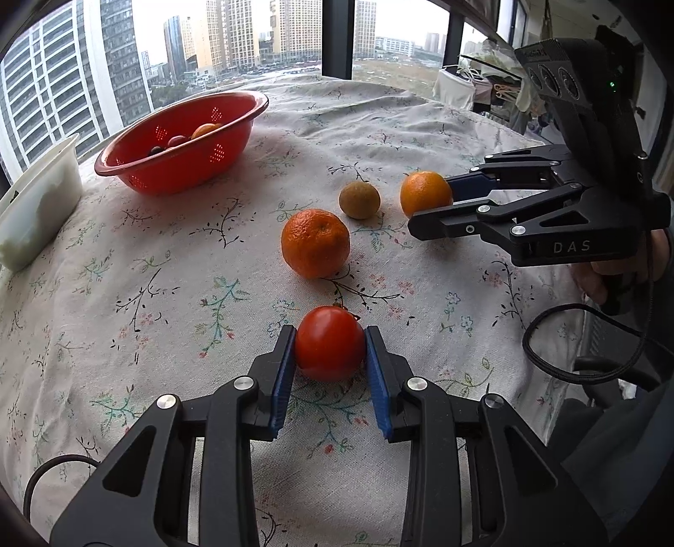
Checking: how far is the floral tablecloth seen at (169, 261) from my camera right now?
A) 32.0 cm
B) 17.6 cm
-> B)
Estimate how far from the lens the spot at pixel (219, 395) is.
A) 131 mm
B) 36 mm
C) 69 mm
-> C)
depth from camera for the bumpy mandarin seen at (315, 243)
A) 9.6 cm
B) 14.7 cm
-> B)
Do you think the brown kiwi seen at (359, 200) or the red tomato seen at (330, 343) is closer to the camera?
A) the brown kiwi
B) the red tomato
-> B)
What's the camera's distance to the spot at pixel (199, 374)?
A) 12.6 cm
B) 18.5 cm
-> A)
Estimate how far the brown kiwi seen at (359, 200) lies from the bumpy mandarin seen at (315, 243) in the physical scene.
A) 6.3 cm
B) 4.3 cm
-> A)
